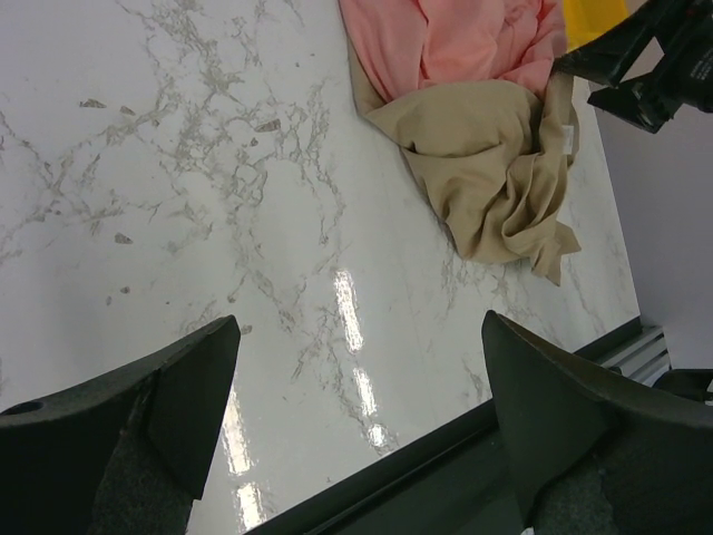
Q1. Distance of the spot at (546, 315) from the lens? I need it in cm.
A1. 56.6 cm

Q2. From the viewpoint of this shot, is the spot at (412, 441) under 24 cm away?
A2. no

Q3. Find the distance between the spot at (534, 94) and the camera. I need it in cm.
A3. 48.4 cm

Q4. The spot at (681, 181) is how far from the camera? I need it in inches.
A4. 28.4 in

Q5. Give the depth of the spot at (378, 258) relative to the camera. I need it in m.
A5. 0.411 m

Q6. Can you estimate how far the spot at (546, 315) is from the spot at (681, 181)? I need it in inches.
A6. 15.4 in

